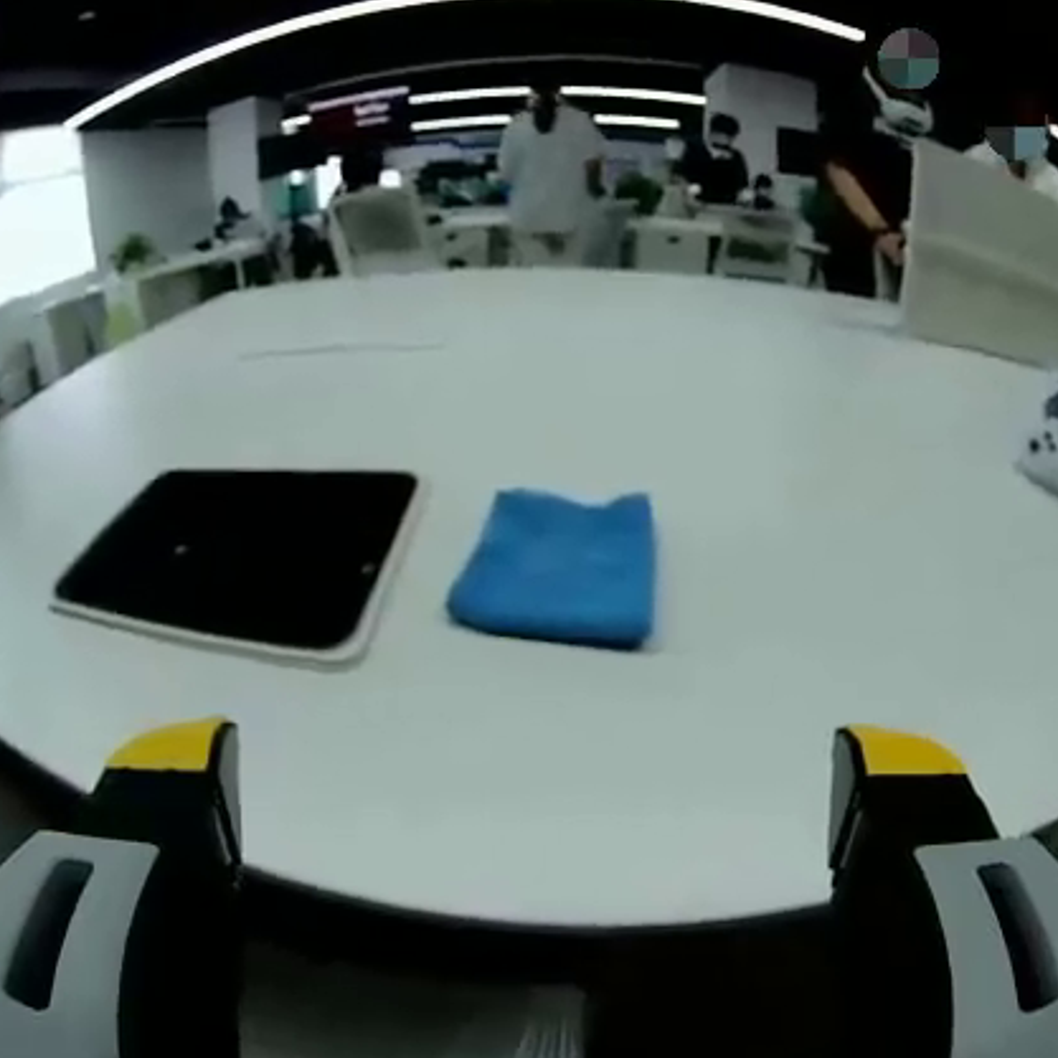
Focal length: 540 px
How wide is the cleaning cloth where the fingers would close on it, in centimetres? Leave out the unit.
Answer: 9.3
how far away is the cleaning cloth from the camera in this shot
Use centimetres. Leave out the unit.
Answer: 26.6
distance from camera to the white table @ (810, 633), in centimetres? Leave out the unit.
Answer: 22.9
